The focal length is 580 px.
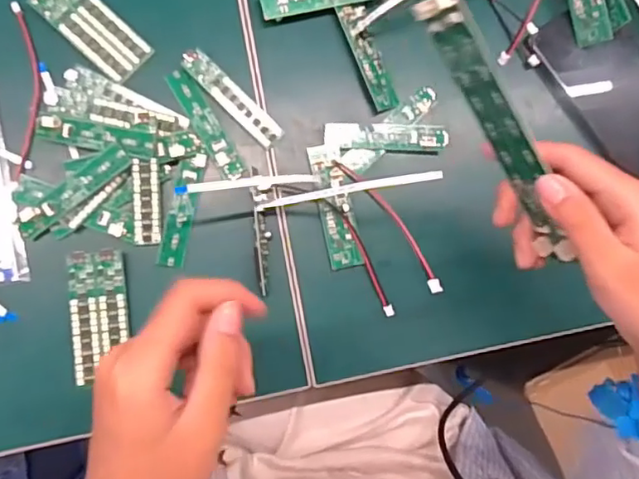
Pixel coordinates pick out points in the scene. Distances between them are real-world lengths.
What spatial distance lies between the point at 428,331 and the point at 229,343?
0.18 metres

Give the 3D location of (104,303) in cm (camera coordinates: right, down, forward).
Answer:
(-13.6, 4.0, 36.7)

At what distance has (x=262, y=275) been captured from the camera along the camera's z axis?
367mm

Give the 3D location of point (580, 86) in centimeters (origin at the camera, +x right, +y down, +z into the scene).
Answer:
(18.7, -11.1, 41.0)

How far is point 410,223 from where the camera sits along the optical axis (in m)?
0.40

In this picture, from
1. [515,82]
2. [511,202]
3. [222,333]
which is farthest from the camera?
[515,82]

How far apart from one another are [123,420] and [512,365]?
709mm

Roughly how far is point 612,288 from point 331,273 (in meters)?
0.17

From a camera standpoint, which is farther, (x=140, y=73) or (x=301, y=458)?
(x=301, y=458)

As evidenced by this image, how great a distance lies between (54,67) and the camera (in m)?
0.37

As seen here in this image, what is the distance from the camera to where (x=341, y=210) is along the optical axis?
0.39 metres

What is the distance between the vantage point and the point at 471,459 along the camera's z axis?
473 mm

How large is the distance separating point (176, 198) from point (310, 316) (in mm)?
118

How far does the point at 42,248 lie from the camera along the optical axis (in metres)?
0.37

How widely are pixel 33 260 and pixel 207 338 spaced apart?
18.2cm

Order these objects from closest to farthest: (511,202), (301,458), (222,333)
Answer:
(222,333)
(511,202)
(301,458)

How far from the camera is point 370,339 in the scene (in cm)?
39.1

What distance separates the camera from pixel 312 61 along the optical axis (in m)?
0.40

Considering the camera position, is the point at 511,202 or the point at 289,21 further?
the point at 289,21

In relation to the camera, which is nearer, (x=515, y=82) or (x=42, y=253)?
(x=42, y=253)

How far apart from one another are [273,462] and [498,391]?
45.3cm

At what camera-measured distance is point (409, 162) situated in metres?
0.40

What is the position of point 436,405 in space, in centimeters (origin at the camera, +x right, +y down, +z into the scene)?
(10.1, 14.3, 52.6)
